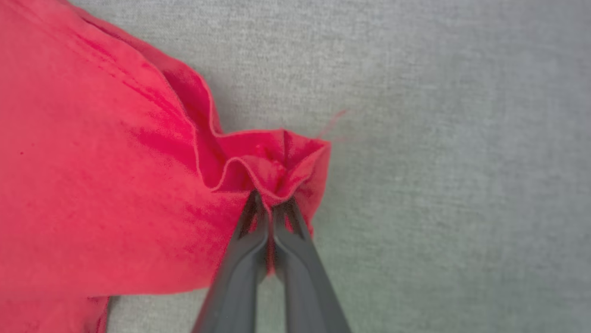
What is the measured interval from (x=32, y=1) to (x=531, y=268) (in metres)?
0.250

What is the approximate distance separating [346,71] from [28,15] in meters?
0.153

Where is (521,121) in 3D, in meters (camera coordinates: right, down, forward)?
(0.093, -0.018, 0.127)

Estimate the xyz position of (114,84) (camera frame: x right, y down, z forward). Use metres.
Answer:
(-0.080, -0.037, 0.123)

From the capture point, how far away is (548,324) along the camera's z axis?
0.119 metres

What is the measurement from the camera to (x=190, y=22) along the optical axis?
13.0 cm

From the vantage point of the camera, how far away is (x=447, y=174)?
123 mm

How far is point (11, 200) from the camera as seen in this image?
0.377 feet

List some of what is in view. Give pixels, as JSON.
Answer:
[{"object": "red hem", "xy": [275, 158]}]

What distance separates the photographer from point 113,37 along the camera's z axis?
0.397 ft

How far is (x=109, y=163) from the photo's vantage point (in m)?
0.119

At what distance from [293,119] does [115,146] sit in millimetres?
79

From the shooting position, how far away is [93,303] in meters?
0.114

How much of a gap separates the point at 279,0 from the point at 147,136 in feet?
0.276

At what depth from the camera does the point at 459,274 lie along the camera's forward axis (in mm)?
120
